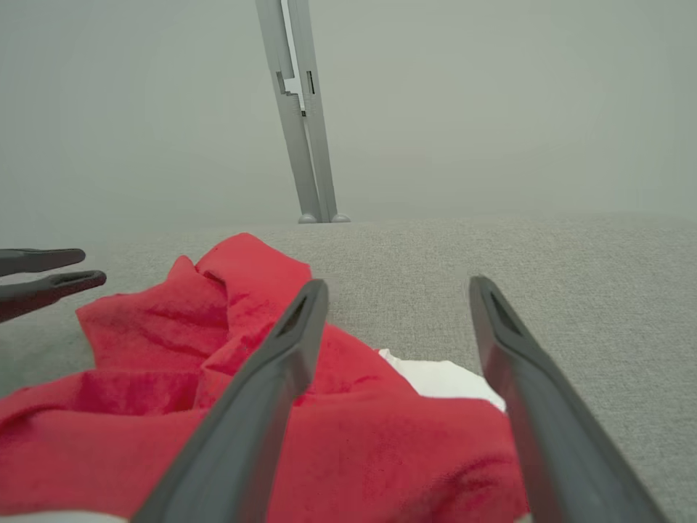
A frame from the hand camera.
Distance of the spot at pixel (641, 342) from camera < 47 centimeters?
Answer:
yes
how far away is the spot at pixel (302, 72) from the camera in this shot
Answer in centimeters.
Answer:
60 centimeters or so.
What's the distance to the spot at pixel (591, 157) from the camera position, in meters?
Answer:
0.60 meters from the camera.
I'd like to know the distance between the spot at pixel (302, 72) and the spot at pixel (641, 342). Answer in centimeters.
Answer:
My estimate is 60 centimeters.
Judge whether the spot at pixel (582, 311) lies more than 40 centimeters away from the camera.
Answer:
no
